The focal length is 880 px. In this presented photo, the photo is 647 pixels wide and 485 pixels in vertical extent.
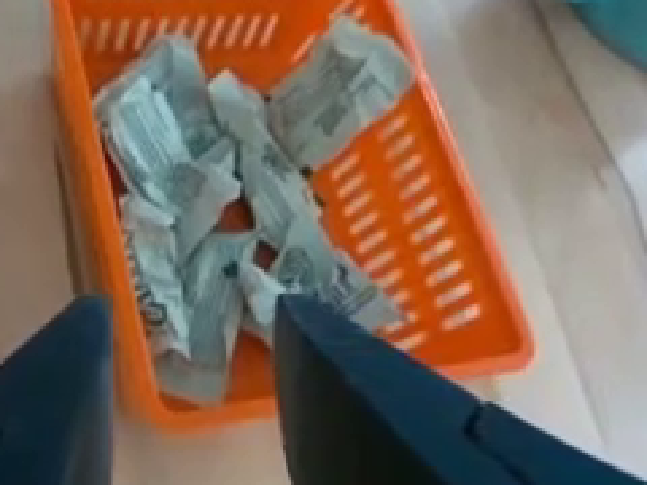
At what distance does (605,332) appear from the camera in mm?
345

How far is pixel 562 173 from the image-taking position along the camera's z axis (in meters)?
0.371

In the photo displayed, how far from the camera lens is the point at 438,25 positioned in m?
0.379

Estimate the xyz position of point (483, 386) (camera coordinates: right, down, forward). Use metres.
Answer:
(0.051, 0.047, 0.313)

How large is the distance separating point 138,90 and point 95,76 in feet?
0.108

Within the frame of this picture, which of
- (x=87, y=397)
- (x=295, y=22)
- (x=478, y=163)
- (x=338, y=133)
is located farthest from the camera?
(x=478, y=163)

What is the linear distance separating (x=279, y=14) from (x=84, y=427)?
255mm

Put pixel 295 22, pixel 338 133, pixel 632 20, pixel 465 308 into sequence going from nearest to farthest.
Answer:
pixel 465 308
pixel 338 133
pixel 295 22
pixel 632 20

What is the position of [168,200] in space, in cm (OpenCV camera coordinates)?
(-4.7, -1.3, 26.4)

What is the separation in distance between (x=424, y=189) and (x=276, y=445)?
8.9 cm

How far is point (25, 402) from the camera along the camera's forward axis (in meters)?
0.073

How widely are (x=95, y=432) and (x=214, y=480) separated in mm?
183

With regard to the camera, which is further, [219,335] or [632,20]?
[632,20]

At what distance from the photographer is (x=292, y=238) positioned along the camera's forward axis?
28.5 centimetres

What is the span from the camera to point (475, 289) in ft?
0.871

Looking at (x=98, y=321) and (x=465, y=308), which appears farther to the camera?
(x=465, y=308)

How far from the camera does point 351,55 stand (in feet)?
0.923

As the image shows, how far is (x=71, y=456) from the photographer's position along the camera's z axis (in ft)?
0.225

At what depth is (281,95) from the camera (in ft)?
1.007

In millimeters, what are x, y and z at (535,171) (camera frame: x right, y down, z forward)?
(79, -28, 366)

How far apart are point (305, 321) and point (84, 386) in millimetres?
29

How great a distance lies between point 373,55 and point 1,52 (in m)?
0.124
